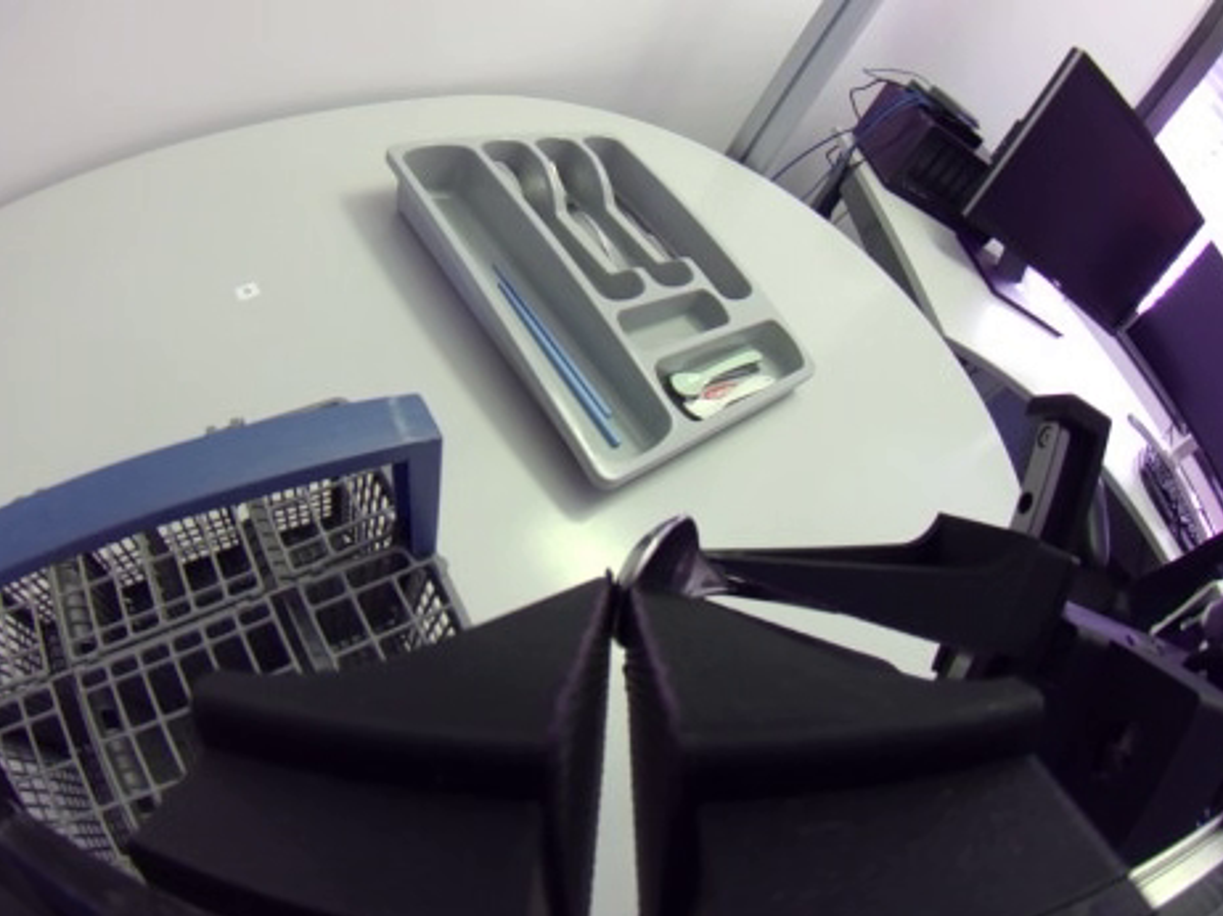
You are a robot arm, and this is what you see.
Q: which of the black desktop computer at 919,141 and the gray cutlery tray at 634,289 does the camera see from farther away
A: black desktop computer
